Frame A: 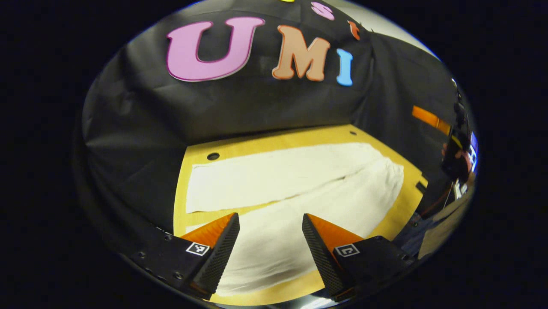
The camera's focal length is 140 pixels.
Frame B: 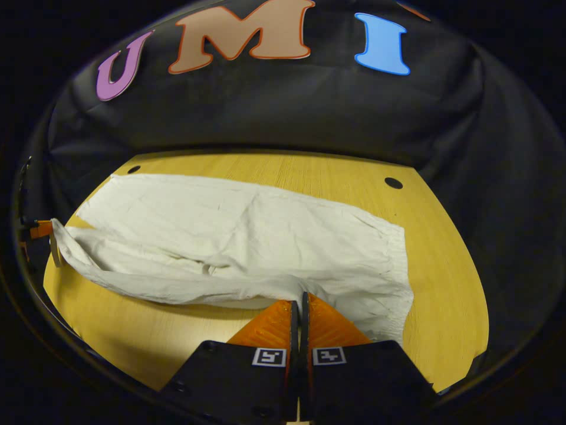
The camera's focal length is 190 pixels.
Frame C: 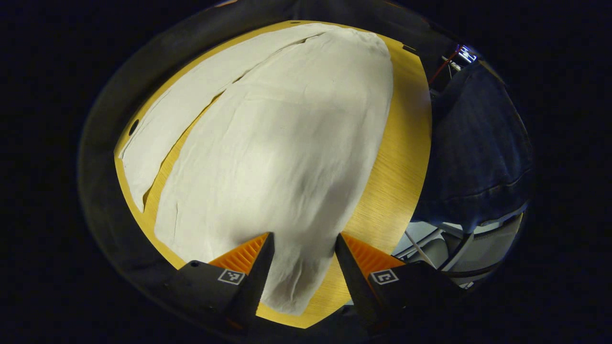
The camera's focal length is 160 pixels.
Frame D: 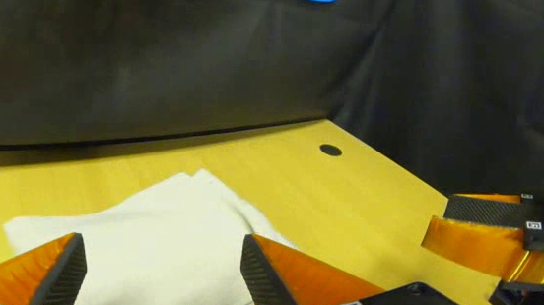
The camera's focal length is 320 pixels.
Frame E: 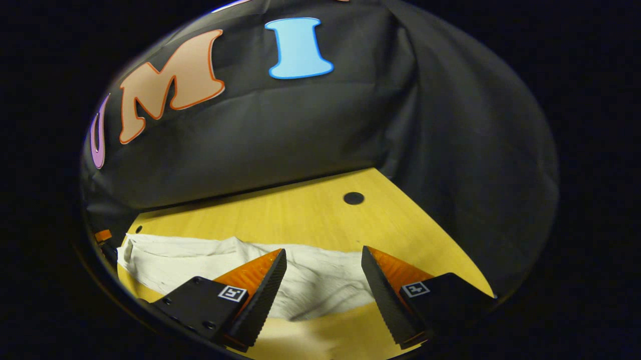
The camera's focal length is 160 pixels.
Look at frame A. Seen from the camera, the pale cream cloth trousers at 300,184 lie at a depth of 42.1 cm.
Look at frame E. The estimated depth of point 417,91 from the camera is 41.0 cm.
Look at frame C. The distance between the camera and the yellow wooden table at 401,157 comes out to 15.9 cm.
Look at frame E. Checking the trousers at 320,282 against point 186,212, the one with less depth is the trousers at 320,282.
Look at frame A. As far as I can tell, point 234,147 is 59.0 cm from the camera.
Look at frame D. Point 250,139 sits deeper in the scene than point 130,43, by 29.9 cm.
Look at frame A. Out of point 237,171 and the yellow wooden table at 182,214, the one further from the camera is point 237,171.
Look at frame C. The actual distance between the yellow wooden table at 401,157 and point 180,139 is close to 30.8 cm.
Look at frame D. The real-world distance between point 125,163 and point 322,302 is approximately 42.7 cm.
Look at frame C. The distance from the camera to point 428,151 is 16.2 cm.
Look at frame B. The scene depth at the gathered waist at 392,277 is 22.1 cm.
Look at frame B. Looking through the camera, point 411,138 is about 42.6 cm away.
